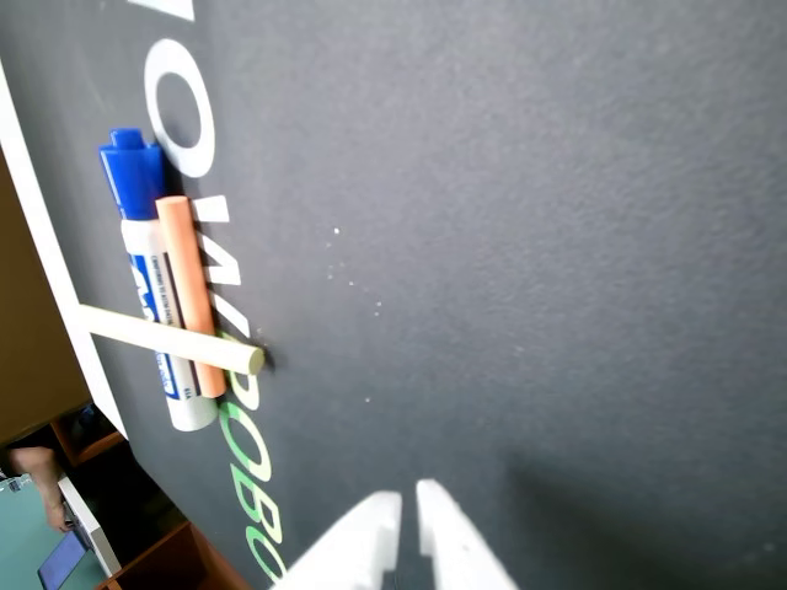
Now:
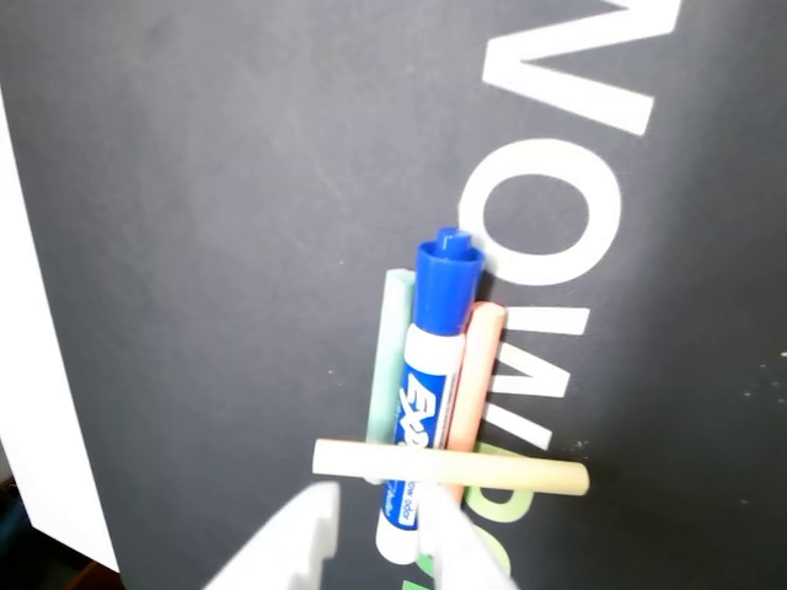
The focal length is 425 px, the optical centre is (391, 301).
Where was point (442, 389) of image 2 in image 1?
[145, 268]
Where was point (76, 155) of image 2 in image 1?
[34, 112]
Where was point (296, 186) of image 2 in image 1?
[94, 113]
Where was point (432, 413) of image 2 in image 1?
[146, 290]
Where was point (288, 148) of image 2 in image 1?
[85, 84]
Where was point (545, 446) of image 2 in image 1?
[248, 334]
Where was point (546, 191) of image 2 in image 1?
[175, 89]
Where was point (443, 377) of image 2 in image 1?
[141, 257]
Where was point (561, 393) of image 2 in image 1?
[239, 281]
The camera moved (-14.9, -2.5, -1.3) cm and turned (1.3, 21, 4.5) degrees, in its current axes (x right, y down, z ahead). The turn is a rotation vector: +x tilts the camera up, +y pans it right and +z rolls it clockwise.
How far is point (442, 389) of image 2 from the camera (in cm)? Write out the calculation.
In image 1: (145, 268)
Lens distortion: small
With the camera's turn undone = (145, 268) rotated by (-1.3, -21, -4.5) degrees = (-137, 302)
Disparity in x = -137 - 442 = -579 px
Pixels from centre = -137 - 391 = -528 px
Depth = (focal length * move right - pixels from centre * move ahead) / disparity = (425 * (-14.9) - (-528) * (-1.3)) / (-579) = (-6332.5 - 686.4) / (-579) = -7018.9 / (-579) = 12.1 cm
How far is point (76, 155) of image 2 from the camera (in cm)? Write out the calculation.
In image 1: (34, 112)
Lens distortion: small
With the camera's turn undone = (34, 112) rotated by (-1.3, -21, -4.5) degrees = (-395, 70)
Disparity in x = -395 - 76 = -471 px
Pixels from centre = -395 - 391 = -786 px
Depth = (focal length * move right - pixels from centre * move ahead) / disparity = (425 * (-14.9) - (-786) * (-1.3)) / (-471) = (-6332.5 - 1021.8) / (-471) = -7354.3 / (-471) = 15.6 cm
